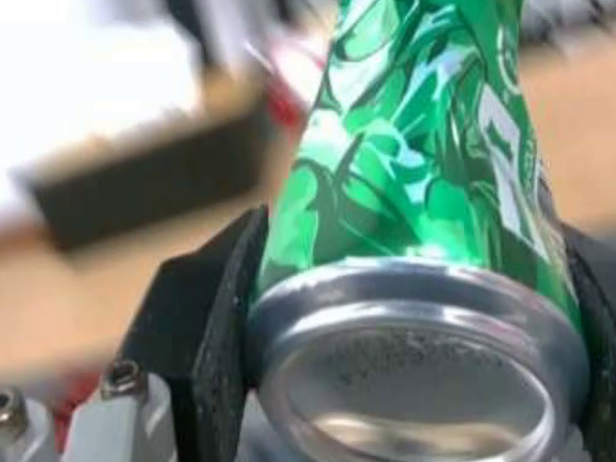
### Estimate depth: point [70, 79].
57.8 centimetres

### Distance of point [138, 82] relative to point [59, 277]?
15.1 centimetres

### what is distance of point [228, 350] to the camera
9.8 centimetres

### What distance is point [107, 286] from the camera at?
50.0 centimetres

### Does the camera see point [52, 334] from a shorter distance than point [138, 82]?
yes

